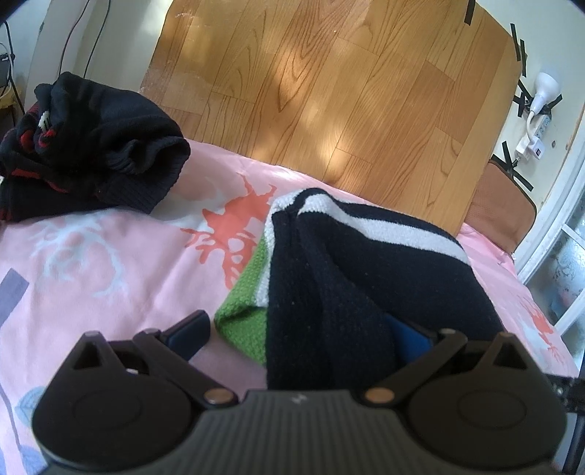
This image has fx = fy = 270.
<question>Do you have the pink bed in sight?</question>
<answer>yes</answer>
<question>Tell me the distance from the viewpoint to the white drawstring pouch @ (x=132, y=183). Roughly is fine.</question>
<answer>I can't tell, because I don't see any white drawstring pouch.</answer>
<question>Judging from the image, how far is point (x=278, y=419) from point (x=198, y=274)? Roughly is fine.</question>
<answer>16 cm</answer>
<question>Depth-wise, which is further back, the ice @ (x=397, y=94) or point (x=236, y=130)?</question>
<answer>I can't find the ice in this picture.</answer>
<question>From point (x=100, y=163), how far is point (x=363, y=166)? Roughly is fine.</question>
<answer>48 cm</answer>
